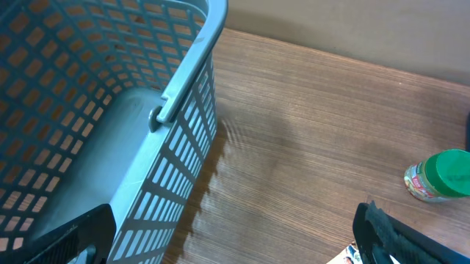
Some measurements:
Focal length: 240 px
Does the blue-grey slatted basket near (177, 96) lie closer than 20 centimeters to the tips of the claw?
Yes
